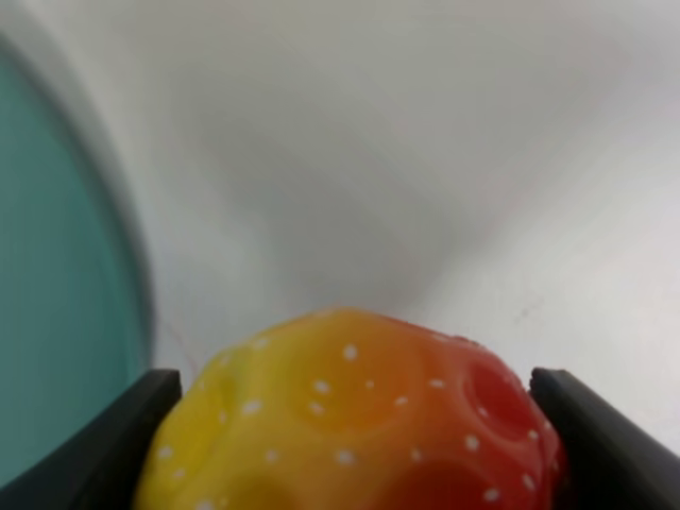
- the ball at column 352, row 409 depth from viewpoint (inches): 3.1
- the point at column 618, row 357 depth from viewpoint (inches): 6.5
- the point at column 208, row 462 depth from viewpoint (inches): 3.1
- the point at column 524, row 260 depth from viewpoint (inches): 6.5
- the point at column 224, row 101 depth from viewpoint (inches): 6.6
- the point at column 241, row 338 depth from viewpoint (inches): 7.2
